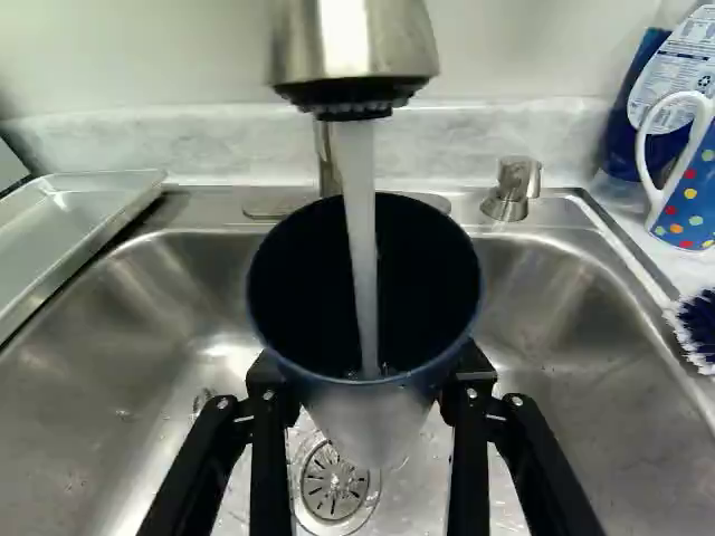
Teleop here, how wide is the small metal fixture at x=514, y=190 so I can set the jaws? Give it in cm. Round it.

Approximately 4 cm.

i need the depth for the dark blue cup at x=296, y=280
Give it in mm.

Approximately 129 mm.

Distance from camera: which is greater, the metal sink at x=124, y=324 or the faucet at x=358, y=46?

The metal sink.

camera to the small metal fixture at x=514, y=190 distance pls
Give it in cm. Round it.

Approximately 29 cm.

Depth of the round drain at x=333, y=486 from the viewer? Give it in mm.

Approximately 321 mm.

